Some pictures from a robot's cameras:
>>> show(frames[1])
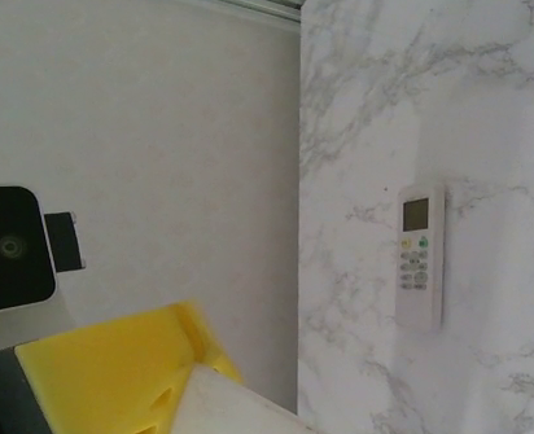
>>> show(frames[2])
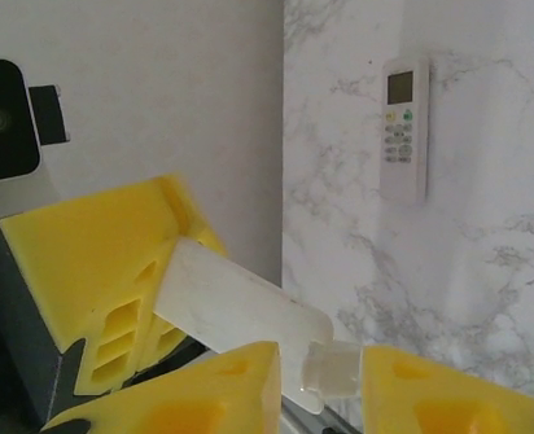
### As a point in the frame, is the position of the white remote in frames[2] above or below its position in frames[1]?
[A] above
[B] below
A

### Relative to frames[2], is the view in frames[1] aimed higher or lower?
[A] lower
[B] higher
B

